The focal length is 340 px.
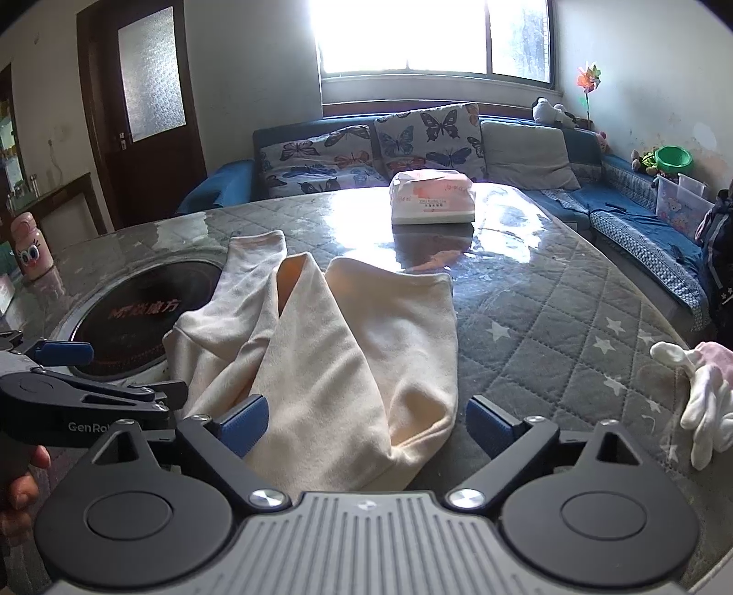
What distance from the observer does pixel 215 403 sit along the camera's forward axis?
177 millimetres

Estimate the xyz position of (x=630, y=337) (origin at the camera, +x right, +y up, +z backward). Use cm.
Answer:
(25.2, -1.8, -25.3)

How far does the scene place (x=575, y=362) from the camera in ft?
0.785

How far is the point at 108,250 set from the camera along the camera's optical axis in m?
0.532

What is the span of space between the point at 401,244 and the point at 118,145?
258.2cm

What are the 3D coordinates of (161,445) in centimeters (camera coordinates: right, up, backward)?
(-5.5, -3.4, -7.6)

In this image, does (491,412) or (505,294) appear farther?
(505,294)

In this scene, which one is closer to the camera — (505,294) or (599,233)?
(505,294)

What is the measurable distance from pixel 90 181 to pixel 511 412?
8.815ft

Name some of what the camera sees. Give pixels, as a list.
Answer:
- pink bottle (30, 249)

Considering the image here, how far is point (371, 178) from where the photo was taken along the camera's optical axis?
1.643 m

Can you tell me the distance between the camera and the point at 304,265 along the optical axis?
0.844 feet

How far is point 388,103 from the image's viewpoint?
6.566 ft

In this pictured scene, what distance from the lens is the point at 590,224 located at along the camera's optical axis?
137.2cm

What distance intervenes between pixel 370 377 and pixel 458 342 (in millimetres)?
89

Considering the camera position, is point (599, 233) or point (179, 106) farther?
point (179, 106)

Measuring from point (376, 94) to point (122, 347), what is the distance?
2534mm

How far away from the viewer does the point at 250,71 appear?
1514 mm
